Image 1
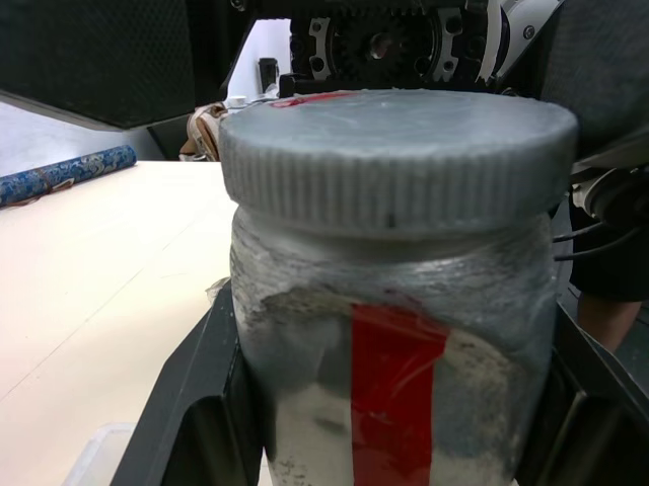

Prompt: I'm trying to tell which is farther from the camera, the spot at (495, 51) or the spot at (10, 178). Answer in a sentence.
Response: The spot at (10, 178) is further away.

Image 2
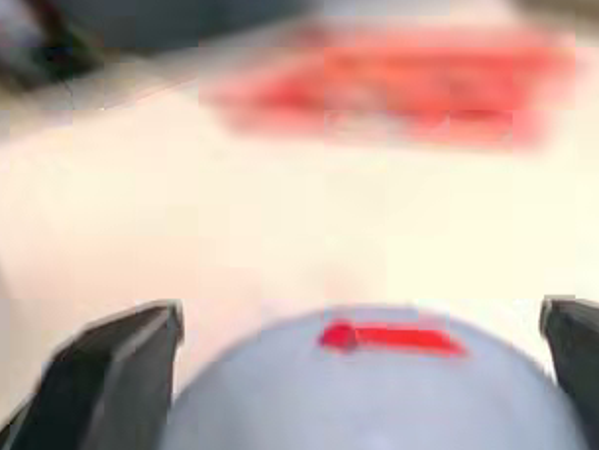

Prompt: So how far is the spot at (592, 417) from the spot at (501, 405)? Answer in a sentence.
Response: My estimate is 0.010 m.

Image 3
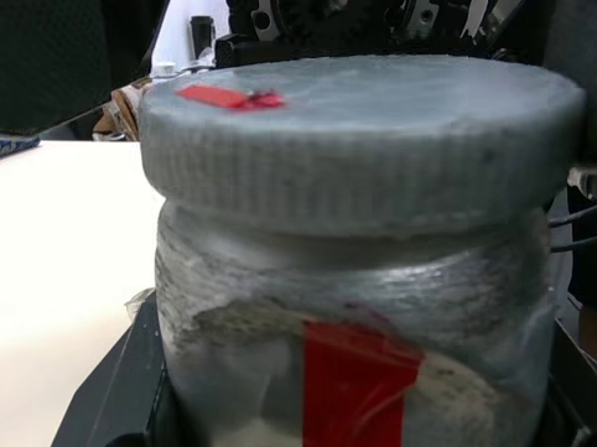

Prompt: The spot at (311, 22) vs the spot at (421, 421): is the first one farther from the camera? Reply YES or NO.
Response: YES

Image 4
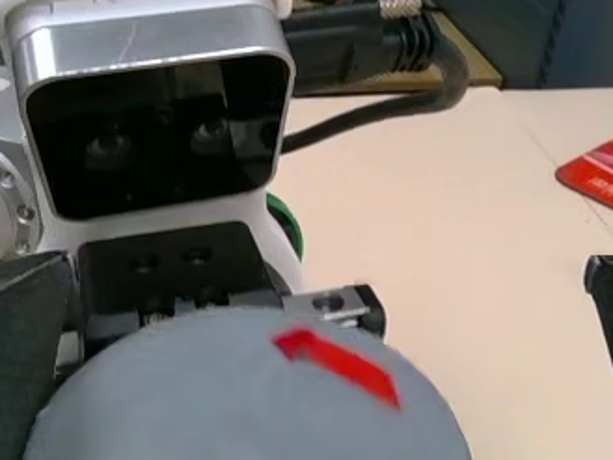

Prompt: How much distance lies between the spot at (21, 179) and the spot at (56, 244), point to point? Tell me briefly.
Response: Around 0.076 m, point to point.

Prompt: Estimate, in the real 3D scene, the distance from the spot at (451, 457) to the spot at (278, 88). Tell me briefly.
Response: roughly 0.066 m

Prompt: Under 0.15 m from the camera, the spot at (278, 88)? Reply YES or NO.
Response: YES

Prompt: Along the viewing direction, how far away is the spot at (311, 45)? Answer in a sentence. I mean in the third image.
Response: It's about 0.120 m away.

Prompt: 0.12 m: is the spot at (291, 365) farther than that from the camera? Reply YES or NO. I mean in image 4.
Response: NO

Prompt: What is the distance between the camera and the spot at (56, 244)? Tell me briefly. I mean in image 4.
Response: 0.143 m, roughly.

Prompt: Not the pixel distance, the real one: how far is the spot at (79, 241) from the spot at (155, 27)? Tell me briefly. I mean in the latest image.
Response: Approximately 0.051 m.

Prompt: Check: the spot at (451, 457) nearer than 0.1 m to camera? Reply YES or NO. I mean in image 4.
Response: YES

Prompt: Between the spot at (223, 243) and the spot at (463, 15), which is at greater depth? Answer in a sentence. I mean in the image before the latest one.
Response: The spot at (463, 15), it's more distant.

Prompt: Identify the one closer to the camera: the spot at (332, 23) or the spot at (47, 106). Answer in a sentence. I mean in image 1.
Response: The closer one is the spot at (47, 106).

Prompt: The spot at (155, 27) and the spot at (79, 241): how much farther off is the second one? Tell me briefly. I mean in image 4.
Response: Just about 0.033 m.

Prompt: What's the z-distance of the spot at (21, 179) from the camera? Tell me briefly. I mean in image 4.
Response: Around 0.209 m.

